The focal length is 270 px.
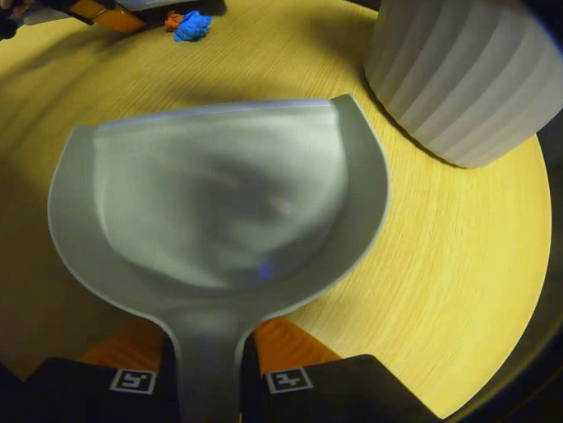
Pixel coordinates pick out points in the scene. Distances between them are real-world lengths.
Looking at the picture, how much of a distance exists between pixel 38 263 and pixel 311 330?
0.200 m

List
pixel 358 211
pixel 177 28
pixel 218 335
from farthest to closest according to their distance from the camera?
pixel 177 28 > pixel 358 211 > pixel 218 335

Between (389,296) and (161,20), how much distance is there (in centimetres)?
41.1

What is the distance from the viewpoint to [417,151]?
0.685 ft

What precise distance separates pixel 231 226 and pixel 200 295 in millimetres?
50

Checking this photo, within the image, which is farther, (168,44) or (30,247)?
(168,44)

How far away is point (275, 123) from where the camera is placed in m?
0.176

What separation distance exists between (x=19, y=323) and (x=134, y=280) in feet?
0.411

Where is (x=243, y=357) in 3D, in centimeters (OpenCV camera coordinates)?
(-1.0, 6.8, 9.2)

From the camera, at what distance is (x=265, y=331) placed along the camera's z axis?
0.110 meters

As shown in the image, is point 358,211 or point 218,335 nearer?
point 218,335

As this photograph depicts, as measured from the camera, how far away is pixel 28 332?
0.109 m

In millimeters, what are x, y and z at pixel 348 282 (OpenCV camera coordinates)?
(46, 52, 164)

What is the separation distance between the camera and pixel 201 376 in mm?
86

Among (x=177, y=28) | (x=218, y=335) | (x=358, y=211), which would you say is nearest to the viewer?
(x=218, y=335)

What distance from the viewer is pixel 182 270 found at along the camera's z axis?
147mm

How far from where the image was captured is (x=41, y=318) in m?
0.117

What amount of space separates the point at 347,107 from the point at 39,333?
292 millimetres

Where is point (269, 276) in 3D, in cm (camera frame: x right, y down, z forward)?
(-0.5, 4.3, 15.0)

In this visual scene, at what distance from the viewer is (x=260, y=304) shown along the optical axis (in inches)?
4.99

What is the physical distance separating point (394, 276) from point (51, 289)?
9.54 inches

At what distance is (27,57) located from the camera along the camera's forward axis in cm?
18.8
